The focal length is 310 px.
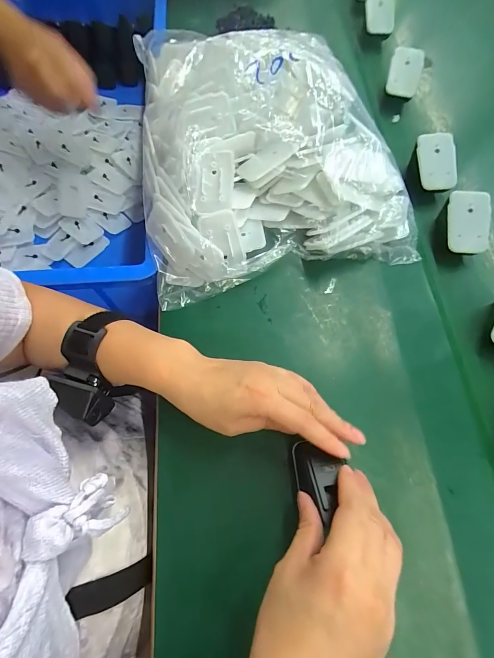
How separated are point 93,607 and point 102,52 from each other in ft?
2.602

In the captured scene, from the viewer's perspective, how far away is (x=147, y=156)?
1.101 feet

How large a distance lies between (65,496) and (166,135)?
332mm

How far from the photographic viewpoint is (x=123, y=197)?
510mm

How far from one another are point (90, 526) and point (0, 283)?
0.668 feet

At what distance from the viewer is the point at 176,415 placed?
28.7 cm

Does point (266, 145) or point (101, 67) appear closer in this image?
point (266, 145)

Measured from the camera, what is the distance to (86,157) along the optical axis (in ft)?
1.712

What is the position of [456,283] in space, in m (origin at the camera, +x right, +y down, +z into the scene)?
(0.237, -0.051, 0.351)

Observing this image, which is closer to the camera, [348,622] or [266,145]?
[348,622]

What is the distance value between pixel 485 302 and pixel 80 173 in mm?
608

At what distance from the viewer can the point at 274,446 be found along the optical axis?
29.0cm

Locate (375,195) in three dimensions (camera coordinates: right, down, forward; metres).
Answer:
(0.133, -0.138, 0.323)

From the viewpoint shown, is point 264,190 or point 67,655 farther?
point 264,190

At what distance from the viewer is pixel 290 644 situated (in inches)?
6.41

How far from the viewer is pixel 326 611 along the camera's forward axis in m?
0.164

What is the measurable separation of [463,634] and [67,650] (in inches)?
11.45

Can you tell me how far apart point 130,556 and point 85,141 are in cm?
60.3

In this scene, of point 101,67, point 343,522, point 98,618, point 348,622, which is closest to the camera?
point 348,622

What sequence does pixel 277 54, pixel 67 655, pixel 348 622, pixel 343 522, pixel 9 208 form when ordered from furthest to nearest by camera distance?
pixel 9 208 → pixel 277 54 → pixel 67 655 → pixel 343 522 → pixel 348 622

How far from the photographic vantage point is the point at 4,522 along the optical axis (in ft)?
0.570

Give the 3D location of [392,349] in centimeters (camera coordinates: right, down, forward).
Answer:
(14.7, 2.1, 31.5)

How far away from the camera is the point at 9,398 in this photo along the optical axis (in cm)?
19.0
